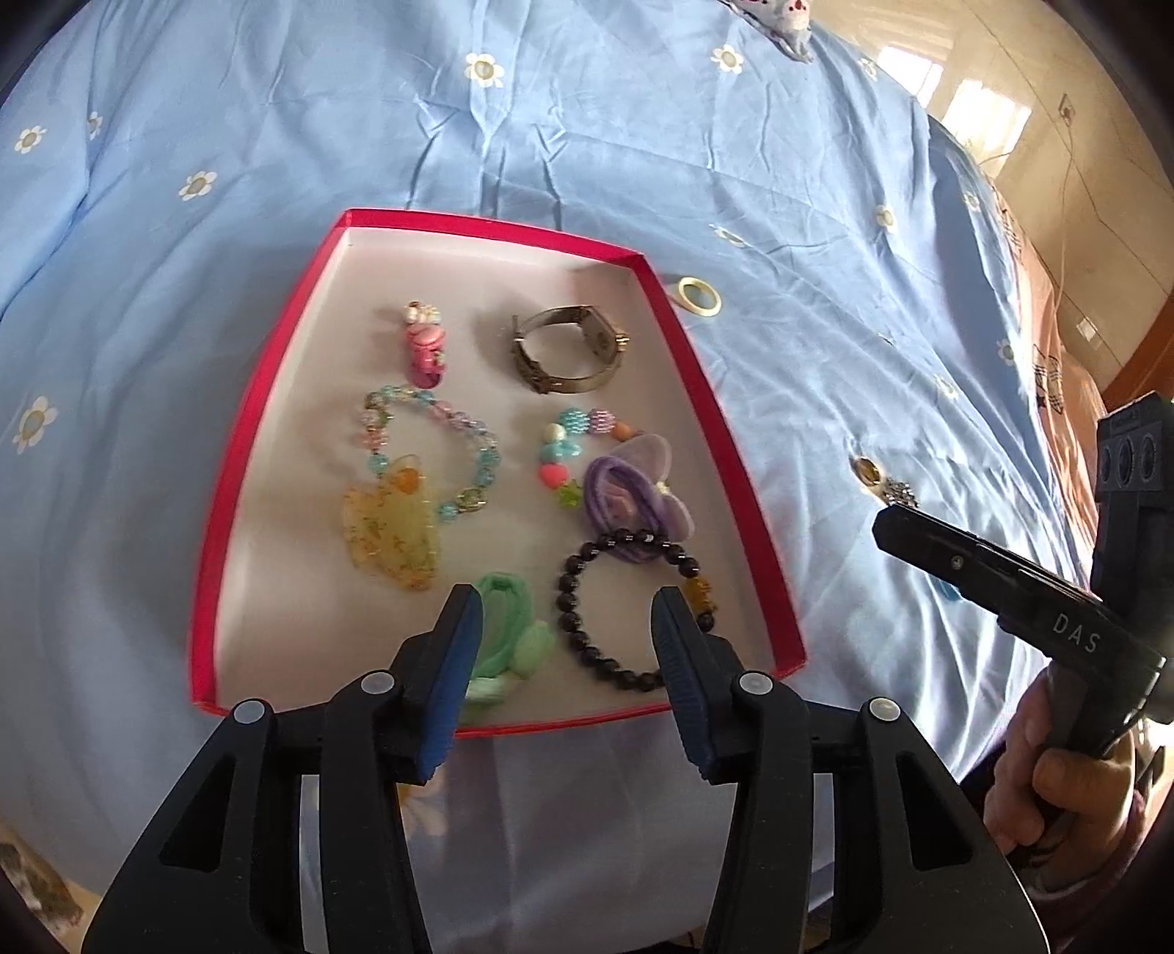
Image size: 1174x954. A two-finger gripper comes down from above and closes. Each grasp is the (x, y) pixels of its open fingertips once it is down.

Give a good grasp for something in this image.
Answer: [[382, 353], [467, 352]]

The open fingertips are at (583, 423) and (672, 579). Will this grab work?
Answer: No

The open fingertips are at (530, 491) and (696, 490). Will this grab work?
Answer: Yes

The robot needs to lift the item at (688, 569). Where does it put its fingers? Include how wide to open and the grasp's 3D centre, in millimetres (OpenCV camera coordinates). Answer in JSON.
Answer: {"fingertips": [[539, 525], [693, 471]], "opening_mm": 81, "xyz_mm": [25, 5, 190]}

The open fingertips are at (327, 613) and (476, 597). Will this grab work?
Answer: No

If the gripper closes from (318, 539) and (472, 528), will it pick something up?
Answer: Yes

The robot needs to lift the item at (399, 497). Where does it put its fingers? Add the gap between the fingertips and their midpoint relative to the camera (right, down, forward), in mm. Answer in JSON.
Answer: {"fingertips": [[325, 548], [465, 534]], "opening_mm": 52, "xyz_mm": [-61, 21, 152]}

